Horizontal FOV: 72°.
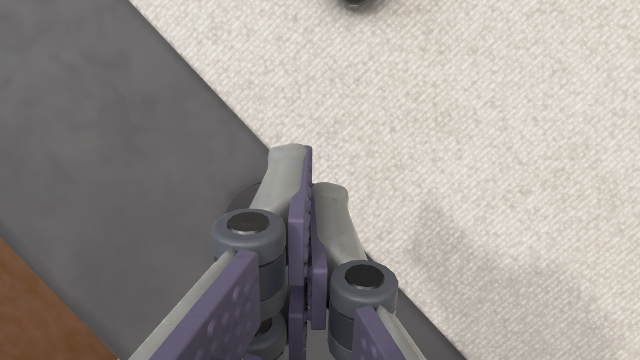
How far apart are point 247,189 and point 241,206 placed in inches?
0.47

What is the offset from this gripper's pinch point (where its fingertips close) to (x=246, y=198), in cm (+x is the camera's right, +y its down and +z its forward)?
(-4.5, -0.3, 15.5)

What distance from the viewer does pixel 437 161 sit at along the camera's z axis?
0.283m

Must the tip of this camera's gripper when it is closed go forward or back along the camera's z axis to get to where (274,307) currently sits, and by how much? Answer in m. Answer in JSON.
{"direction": "back", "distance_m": 0.040}

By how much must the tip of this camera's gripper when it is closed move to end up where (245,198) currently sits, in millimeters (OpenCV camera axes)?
(-45, -3, 156)

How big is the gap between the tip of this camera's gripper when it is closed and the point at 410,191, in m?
0.166

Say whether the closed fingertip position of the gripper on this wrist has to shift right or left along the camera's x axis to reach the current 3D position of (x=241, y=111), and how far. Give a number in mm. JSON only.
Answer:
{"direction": "left", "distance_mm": 48}

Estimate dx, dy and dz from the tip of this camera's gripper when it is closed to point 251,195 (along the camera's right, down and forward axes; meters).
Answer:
(-0.041, -0.005, 0.155)

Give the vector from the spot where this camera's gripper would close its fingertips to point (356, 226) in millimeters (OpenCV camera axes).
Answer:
(28, 15, 158)

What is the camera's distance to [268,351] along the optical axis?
0.095 metres

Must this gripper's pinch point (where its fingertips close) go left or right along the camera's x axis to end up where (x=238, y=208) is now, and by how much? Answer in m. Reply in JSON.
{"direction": "left", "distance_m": 0.050}

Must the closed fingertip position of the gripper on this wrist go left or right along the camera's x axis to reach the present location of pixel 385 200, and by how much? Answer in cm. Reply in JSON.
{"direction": "right", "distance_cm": 4.6}

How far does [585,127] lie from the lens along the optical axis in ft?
0.903

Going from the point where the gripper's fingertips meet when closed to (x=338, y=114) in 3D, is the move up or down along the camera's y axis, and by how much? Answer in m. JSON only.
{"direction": "up", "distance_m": 0.058}

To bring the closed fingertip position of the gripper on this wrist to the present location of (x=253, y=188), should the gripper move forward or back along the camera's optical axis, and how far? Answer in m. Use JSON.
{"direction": "forward", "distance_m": 0.155}

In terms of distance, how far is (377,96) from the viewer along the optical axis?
281mm

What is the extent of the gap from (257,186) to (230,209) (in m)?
0.024

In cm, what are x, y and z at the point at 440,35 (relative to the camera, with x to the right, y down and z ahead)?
(7.6, -9.1, 27.5)

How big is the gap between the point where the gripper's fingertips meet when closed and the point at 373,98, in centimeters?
16.8
